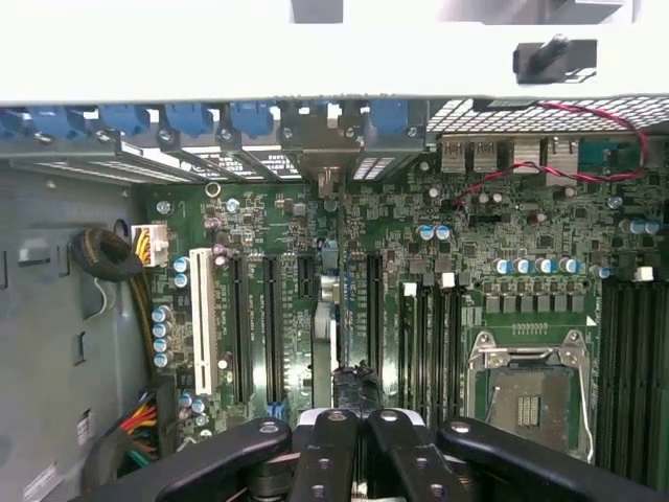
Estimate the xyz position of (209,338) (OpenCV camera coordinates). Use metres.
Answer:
(-0.073, 0.048, 0.241)

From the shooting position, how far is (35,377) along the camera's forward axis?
164 millimetres

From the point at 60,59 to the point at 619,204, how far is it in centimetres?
27.8

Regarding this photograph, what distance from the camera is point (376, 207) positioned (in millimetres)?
245

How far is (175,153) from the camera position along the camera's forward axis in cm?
14.1

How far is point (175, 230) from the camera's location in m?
0.246

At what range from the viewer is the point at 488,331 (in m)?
0.250

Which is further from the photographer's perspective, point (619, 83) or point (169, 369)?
point (169, 369)

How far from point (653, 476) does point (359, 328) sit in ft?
0.683

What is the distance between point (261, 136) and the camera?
0.136 metres

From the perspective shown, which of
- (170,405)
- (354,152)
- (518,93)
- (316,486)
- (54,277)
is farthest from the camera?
(170,405)

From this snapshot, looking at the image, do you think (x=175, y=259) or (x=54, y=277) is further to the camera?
(x=175, y=259)

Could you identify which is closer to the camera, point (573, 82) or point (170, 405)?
point (573, 82)

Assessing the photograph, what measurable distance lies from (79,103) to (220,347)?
18.0cm

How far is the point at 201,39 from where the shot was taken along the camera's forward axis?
0.307ft

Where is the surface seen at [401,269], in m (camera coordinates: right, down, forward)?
(0.041, 0.008, 0.248)

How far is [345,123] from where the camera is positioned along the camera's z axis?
5.27 inches

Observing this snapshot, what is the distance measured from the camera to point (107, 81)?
0.094m

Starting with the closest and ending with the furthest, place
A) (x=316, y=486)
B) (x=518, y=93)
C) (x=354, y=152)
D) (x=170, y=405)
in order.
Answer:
(x=316, y=486) → (x=518, y=93) → (x=354, y=152) → (x=170, y=405)

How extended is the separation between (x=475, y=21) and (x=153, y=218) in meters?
0.231

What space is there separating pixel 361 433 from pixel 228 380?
0.161 m

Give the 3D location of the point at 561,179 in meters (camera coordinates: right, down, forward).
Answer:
(0.120, -0.040, 0.215)

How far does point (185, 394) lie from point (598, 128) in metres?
0.269
